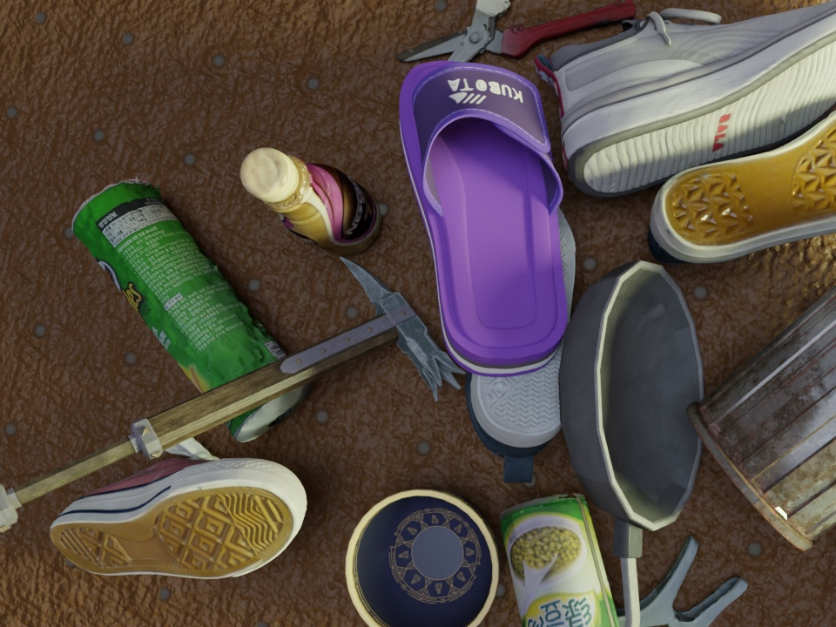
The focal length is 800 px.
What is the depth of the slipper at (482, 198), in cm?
54.7
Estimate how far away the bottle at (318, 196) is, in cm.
57.7
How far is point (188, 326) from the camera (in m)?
0.60
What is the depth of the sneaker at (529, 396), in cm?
59.5
